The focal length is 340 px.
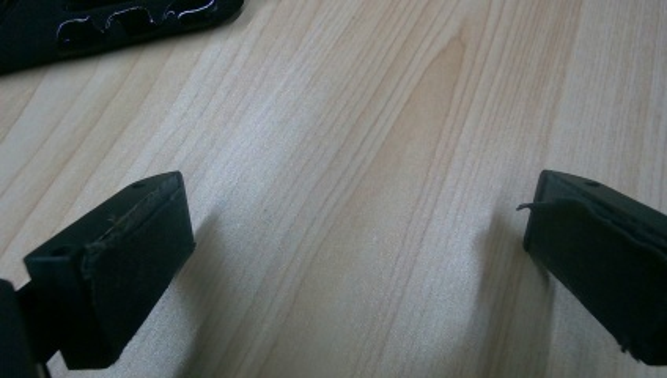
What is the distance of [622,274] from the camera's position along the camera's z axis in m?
0.061

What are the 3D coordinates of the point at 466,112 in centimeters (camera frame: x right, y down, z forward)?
(4.6, -2.6, 11.5)

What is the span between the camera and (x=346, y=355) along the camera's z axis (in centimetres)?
8.5

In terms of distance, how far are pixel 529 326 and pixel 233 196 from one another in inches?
3.50

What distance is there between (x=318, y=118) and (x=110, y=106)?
0.232 ft

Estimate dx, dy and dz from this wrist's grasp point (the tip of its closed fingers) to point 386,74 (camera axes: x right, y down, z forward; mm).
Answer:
(9, -47, 9)

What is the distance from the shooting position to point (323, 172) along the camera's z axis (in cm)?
10.5

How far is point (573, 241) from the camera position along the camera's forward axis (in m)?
0.072

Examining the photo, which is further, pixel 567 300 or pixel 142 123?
pixel 142 123

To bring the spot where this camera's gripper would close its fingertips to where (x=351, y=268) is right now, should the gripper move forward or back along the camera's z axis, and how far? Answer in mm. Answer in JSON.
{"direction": "back", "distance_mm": 19}

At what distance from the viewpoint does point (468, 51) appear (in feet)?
0.417

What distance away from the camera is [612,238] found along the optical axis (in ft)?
0.205

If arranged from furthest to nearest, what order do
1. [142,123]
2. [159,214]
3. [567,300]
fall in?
[142,123]
[567,300]
[159,214]

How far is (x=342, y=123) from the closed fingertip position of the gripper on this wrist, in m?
0.029

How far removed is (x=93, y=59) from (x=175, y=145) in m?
0.052

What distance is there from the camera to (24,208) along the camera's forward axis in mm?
99

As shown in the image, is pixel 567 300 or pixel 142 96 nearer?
pixel 567 300

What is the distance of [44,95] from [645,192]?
19.9 centimetres

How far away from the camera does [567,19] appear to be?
0.443 ft

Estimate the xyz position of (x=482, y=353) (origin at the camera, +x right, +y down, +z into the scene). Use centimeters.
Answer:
(3.8, 4.2, 8.6)

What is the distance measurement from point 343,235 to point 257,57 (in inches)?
2.91

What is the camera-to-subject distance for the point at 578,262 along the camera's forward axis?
0.071 m

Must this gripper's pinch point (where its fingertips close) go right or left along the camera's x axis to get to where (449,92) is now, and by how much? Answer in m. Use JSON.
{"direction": "right", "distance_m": 0.030}

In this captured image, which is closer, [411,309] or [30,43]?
[411,309]

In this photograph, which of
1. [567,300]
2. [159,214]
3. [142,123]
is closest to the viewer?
[159,214]

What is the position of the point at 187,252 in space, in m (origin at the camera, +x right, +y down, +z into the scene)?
(-0.037, 0.017, 0.088)

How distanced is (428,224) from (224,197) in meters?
0.061
